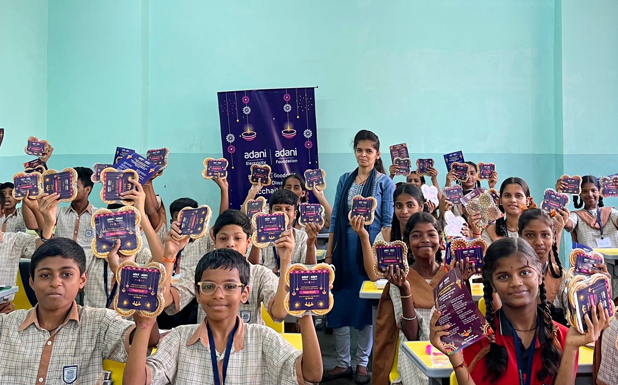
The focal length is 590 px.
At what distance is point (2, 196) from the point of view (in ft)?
13.8

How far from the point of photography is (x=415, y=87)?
21.9 feet

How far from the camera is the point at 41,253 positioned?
7.01 feet

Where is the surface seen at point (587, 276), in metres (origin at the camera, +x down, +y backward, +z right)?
(0.24, -1.66, 0.79)

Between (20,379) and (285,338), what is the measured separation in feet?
3.16

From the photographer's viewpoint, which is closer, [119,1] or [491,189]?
[491,189]

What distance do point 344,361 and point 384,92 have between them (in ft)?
11.5

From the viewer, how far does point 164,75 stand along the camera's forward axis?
6855 millimetres

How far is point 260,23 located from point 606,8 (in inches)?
152

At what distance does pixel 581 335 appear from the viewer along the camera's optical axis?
1603mm

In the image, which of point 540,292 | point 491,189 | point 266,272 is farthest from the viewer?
point 491,189

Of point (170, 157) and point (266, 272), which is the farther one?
point (170, 157)

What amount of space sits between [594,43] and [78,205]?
5495mm

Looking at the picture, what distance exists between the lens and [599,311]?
1.61 meters

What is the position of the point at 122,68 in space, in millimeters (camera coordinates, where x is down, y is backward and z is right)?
(-1379, -6583, -2070)

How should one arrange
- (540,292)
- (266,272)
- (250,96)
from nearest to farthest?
(540,292), (266,272), (250,96)

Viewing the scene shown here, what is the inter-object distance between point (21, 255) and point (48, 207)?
1.18 metres

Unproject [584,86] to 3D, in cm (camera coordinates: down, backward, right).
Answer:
(-117, -637, 304)

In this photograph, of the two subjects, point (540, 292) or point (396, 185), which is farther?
point (396, 185)

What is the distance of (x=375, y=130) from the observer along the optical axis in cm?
671

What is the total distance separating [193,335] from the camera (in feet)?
6.72

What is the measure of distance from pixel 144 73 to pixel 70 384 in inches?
204

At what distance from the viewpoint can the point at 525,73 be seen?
662 centimetres
